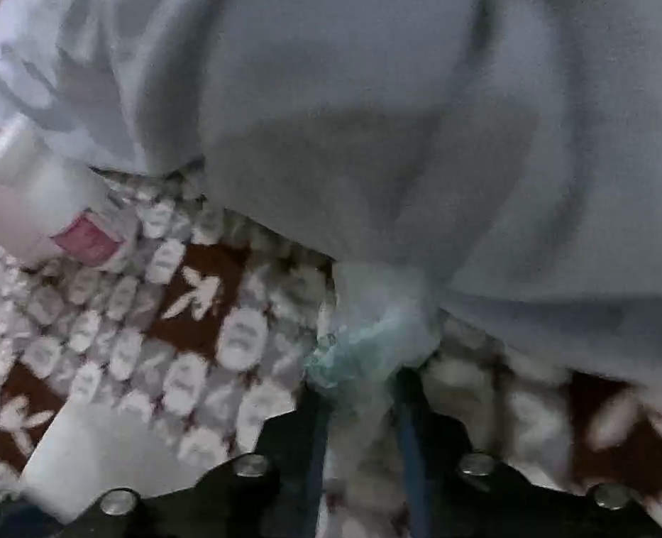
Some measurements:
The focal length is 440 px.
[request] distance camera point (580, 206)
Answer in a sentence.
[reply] Point (580, 206) is at a depth of 74 millimeters.
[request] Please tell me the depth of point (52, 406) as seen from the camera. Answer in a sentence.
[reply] From where the picture was taken, point (52, 406) is about 205 millimeters away.
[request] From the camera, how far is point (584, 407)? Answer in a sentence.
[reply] Relative to the camera, point (584, 407) sits at a depth of 105 millimeters.
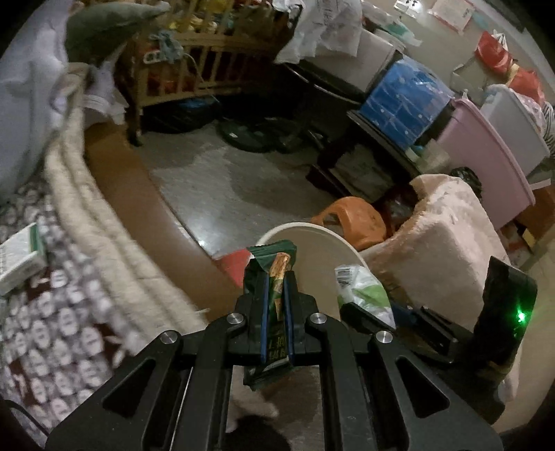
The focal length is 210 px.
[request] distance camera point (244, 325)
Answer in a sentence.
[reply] Point (244, 325) is at a depth of 75 millimeters.
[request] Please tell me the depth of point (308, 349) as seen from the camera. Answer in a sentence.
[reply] From where the picture was taken, point (308, 349) is about 64 millimeters away.
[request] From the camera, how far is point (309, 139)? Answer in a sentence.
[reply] Relative to the camera, point (309, 139) sits at a depth of 1253 millimeters.
